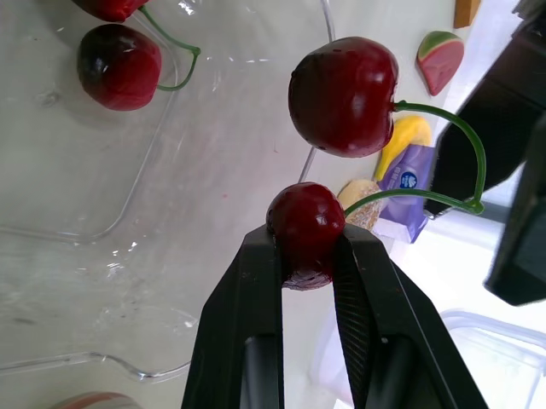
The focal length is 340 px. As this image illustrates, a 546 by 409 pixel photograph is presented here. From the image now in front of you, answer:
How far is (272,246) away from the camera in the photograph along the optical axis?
0.081m

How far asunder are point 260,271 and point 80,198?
111 millimetres

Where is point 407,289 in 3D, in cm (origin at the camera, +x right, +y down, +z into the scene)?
(2.7, 1.7, 6.8)

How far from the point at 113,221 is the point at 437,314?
0.145 meters

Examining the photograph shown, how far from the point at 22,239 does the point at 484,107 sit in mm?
181

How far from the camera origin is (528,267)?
2.78 inches

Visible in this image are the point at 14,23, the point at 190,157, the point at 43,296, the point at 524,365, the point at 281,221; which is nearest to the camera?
the point at 281,221

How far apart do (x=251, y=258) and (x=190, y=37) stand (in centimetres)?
13.3

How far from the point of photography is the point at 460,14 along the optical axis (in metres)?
0.536

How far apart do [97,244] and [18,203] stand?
1.49 inches

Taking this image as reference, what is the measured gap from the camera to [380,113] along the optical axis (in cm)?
8.7

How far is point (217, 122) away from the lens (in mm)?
191

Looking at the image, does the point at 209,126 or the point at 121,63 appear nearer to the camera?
the point at 121,63

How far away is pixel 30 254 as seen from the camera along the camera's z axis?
0.134 m

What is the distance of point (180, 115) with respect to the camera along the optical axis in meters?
0.171

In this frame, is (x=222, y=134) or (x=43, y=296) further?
(x=222, y=134)

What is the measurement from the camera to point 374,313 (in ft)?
0.203

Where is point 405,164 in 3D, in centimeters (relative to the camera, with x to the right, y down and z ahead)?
(17.6, -5.6, 44.8)

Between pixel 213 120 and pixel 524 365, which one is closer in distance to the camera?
pixel 213 120

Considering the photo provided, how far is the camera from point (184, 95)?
0.169 m

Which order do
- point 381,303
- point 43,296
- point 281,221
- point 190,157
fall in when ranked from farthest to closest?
point 190,157 > point 43,296 > point 281,221 > point 381,303

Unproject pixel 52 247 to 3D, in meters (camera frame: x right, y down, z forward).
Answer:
(-0.094, 0.017, 0.141)

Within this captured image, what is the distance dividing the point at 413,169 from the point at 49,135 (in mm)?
417
